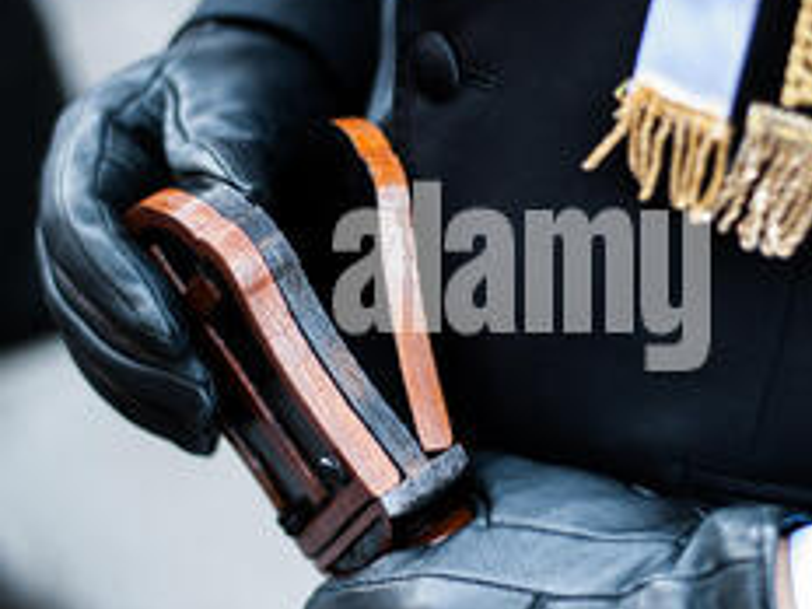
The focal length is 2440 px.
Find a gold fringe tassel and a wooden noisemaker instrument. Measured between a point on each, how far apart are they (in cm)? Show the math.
Gold fringe tassel: pixel (670, 148), depth ≈ 66.9 cm
Wooden noisemaker instrument: pixel (379, 470), depth ≈ 69.5 cm
Gap across the image ≈ 12.1 cm
Depth gap = 69.5 - 66.9 = 2.6 cm
Distance = sqrt(gap across the image^2 + depth gap^2) = sqrt(12.1^2 + 2.6^2) = 12.4 cm
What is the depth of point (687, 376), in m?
0.696
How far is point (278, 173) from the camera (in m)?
0.779
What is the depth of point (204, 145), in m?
0.768
